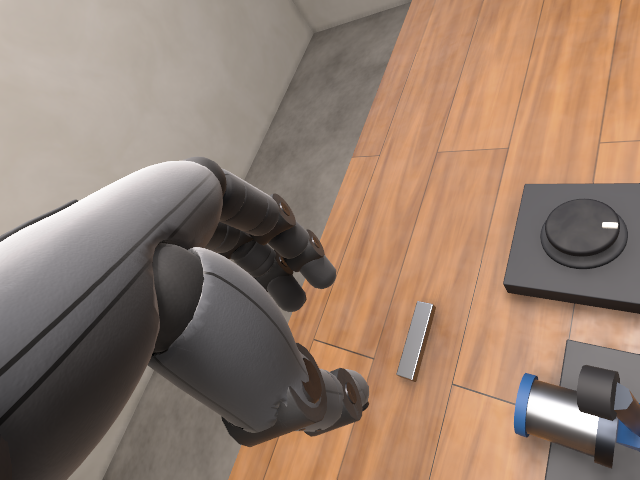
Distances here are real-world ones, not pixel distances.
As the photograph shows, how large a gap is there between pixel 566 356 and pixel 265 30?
2.729 metres

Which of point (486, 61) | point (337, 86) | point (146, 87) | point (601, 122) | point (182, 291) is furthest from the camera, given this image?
point (337, 86)

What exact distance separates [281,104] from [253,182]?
2.181 feet

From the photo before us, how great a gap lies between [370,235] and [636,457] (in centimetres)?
52.2

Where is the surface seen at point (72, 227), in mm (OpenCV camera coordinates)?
(-46, -2, 73)

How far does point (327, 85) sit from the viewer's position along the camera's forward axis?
8.451 ft

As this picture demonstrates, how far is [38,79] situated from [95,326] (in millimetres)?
2131

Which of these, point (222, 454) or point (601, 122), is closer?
point (601, 122)

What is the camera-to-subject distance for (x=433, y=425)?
590 millimetres

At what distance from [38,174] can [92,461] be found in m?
1.455

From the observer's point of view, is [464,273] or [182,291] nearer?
[182,291]

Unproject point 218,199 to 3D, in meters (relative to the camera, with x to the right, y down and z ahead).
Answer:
(-0.031, -0.012, 0.118)

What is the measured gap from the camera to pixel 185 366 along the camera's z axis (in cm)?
8.5

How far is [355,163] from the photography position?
943 mm

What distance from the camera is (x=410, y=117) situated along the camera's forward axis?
0.913 m

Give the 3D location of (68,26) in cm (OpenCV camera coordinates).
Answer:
(-113.3, -96.2, 175.5)

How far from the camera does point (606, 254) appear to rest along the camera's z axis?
1.725ft

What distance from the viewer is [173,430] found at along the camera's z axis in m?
1.931

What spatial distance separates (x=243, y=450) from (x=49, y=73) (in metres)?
1.821

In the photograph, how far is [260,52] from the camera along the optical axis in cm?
261.8

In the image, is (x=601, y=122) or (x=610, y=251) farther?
(x=601, y=122)

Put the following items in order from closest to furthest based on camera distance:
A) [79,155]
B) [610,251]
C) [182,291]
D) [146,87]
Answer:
[182,291], [610,251], [79,155], [146,87]

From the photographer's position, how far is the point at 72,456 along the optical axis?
60 mm
